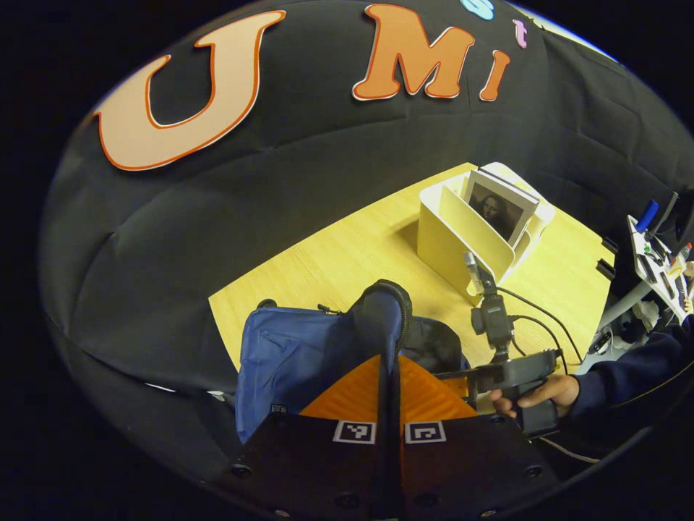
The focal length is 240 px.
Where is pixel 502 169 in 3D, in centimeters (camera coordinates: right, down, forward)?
(47.8, -33.4, 55.5)

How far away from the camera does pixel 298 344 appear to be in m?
0.386

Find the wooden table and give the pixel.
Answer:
[354, 253]

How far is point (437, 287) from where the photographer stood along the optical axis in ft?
1.783

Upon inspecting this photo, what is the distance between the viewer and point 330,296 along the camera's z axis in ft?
1.854

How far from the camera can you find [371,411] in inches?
3.08

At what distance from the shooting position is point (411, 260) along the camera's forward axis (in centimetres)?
60.5

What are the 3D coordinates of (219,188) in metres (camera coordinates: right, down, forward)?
(-0.262, -0.162, 0.396)

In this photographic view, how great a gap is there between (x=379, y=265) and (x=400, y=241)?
0.367 feet

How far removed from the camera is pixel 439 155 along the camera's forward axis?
0.726 metres

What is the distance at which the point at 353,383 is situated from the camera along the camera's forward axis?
10.4cm

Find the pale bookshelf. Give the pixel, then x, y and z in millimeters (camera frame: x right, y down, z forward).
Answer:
(456, 238), at (220, -52, 427)

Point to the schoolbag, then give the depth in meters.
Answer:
[296,354], 0.376 meters

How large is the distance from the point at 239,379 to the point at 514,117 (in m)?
1.506

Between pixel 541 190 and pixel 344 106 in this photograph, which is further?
pixel 541 190

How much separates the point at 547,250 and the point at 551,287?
17.4 cm

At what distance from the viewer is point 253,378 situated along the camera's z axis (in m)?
0.343

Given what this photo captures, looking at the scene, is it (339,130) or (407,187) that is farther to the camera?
(407,187)

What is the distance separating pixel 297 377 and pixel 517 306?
1.796 ft

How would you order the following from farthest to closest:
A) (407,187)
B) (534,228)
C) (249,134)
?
(407,187)
(534,228)
(249,134)
